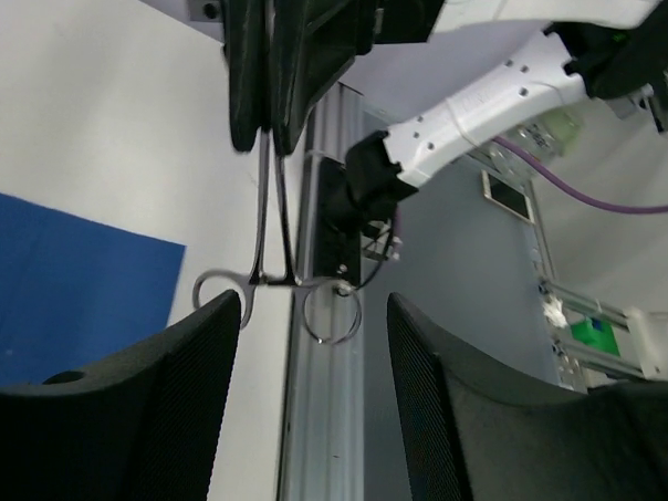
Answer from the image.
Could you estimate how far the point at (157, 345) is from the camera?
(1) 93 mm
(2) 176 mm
1

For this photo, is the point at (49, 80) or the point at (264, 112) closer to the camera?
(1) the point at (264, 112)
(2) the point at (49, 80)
1

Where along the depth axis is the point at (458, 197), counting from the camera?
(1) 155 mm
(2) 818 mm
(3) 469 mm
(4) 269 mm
2

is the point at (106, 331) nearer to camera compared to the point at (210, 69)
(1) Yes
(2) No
1

